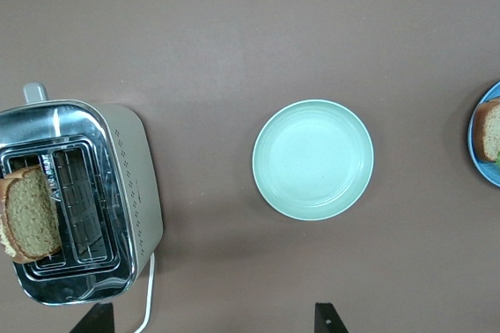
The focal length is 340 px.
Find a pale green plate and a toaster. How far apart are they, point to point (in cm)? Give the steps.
Pale green plate: at (313, 150), depth ≈ 57.1 cm
Toaster: at (90, 148), depth ≈ 39.3 cm
Offset in the image plane ≈ 29.8 cm
Depth offset = 57.1 - 39.3 = 17.8 cm
Distance = sqrt(offset in the image plane^2 + depth offset^2) = sqrt(29.8^2 + 17.8^2) = 34.7 cm
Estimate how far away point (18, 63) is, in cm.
54.6
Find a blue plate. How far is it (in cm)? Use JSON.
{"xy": [493, 173], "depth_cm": 56.7}
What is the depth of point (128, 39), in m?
0.541
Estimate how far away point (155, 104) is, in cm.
56.0
